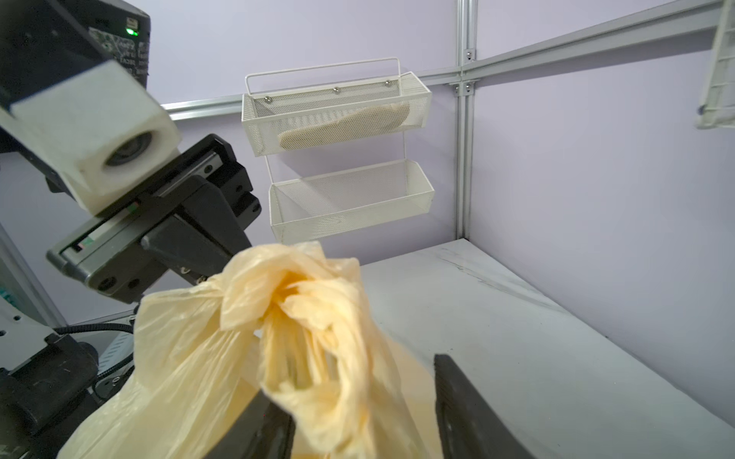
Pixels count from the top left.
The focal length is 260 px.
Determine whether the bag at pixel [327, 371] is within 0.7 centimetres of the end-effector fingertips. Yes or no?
no
